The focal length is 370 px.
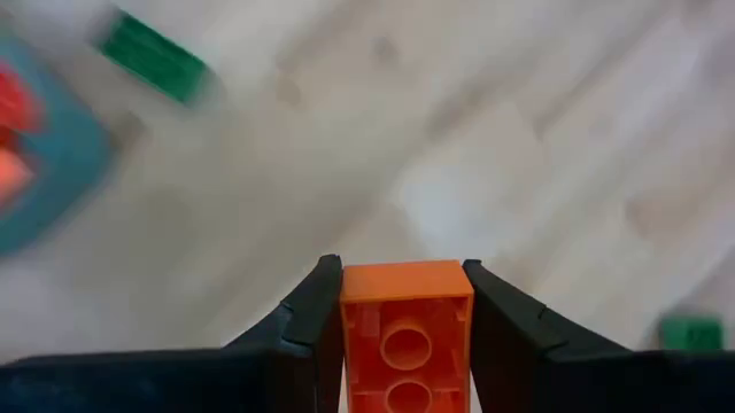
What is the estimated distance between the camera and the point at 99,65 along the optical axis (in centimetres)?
25.5

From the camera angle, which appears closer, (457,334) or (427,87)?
(457,334)

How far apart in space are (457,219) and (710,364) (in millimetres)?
248

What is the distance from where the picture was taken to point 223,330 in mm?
268

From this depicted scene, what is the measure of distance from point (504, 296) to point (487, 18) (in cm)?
26.4

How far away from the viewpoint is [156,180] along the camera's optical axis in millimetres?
261

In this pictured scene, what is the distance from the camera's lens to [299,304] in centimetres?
7.6

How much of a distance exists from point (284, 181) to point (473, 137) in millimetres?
145

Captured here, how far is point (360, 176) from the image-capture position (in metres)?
0.274

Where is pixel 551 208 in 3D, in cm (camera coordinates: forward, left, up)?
(28.7, -14.0, 0.1)

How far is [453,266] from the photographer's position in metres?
0.097

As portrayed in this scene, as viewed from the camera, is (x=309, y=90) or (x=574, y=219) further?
(x=574, y=219)

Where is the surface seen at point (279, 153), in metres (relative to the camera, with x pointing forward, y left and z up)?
(0.268, 0.066, 0.041)

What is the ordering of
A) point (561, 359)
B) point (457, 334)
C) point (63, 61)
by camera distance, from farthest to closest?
point (63, 61)
point (457, 334)
point (561, 359)

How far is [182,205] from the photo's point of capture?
0.863ft

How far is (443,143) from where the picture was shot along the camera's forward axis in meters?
0.278

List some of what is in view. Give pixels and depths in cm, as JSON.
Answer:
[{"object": "orange block", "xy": [404, 345], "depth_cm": 9.0}]

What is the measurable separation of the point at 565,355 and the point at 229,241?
248mm
